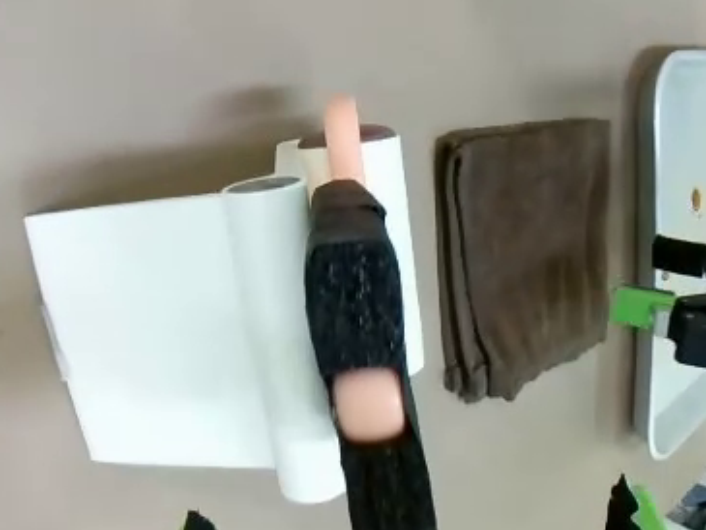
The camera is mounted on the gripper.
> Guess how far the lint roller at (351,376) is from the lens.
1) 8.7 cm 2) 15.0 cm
2) 15.0 cm
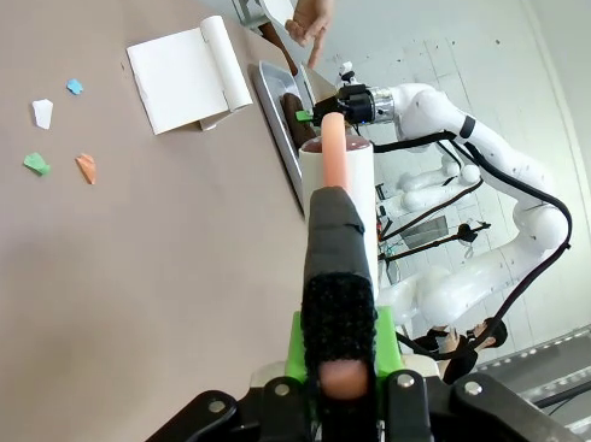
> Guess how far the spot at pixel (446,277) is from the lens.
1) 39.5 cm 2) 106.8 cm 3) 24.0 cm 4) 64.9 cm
2) 106.8 cm
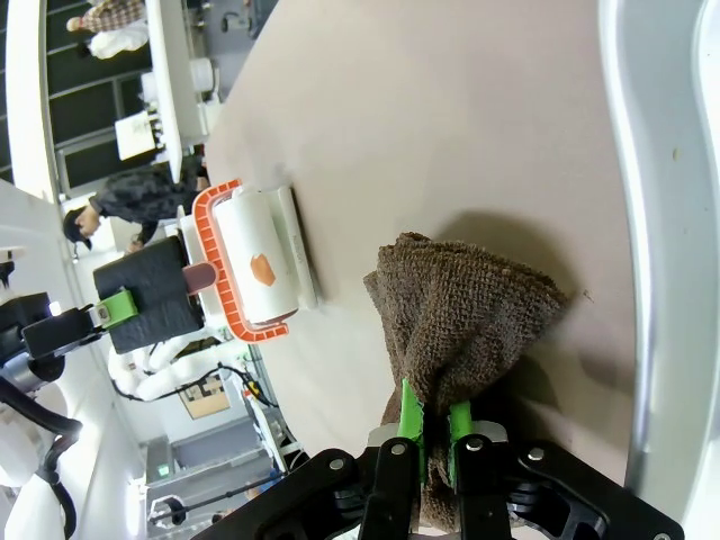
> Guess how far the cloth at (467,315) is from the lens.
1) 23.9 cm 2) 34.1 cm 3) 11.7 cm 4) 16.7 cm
3) 11.7 cm
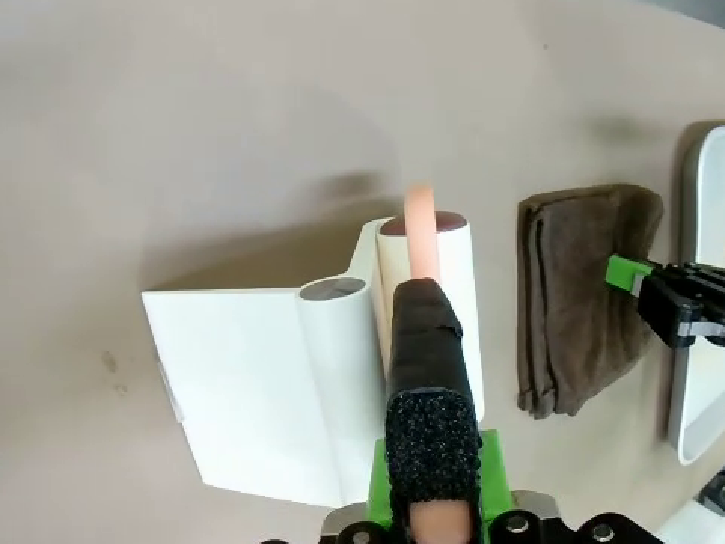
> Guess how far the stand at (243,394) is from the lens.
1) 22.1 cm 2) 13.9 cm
1) 22.1 cm
